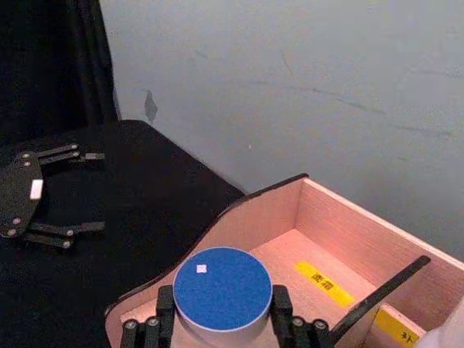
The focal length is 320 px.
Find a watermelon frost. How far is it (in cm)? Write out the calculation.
Position in the image: (222, 291)
Endpoints: (214, 247), (233, 346)
Size in pixels = sqrt((233 - 214)**2 + (346 - 247)**2) = 101 px
Actual size ~ 4.6 cm
Distance from the camera = focal length * actual size / size in pixels = 320 * 4.6 / 101 = 14.6 cm
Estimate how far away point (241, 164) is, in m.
0.498
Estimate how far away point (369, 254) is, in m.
0.239
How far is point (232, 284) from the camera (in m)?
0.149
